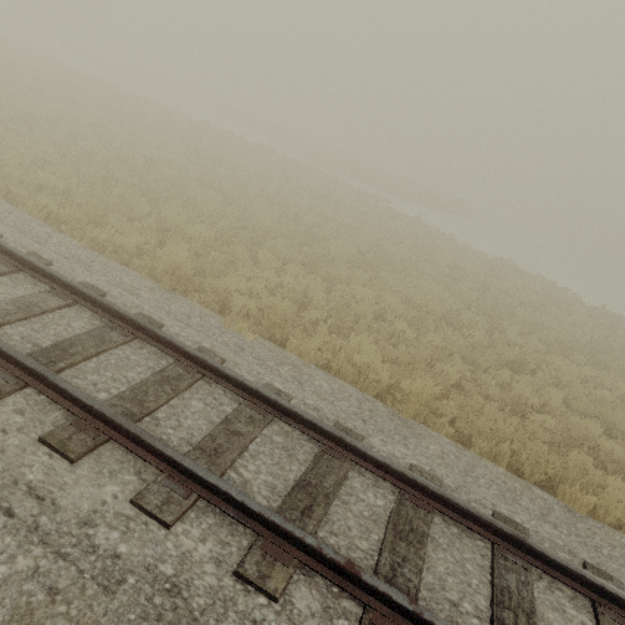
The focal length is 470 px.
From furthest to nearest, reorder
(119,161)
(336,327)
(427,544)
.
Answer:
(119,161) → (336,327) → (427,544)

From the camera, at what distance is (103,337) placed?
5.39 m

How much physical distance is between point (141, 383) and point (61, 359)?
0.86m

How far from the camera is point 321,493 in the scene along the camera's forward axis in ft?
14.5

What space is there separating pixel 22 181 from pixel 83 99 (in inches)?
551

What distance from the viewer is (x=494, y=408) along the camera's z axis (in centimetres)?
821

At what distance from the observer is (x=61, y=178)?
36.5ft

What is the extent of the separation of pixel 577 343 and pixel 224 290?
11.0m

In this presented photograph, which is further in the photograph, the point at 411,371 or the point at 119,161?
the point at 119,161

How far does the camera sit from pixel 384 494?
15.9ft

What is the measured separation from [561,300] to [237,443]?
18781 mm

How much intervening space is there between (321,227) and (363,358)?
31.8 feet

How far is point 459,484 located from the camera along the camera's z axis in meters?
5.50

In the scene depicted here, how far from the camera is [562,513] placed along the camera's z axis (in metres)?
6.00

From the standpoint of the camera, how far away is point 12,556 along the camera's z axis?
9.98 feet

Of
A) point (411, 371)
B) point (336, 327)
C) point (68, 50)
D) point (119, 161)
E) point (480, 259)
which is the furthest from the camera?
point (68, 50)

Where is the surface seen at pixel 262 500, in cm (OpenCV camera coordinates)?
(-46, 170, 414)

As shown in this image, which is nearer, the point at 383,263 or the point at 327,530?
the point at 327,530

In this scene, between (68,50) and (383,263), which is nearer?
(383,263)

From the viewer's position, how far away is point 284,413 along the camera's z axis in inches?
208

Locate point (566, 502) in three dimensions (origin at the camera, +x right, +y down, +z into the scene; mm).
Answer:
(3346, 2520, 6280)

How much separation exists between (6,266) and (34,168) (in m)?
6.92
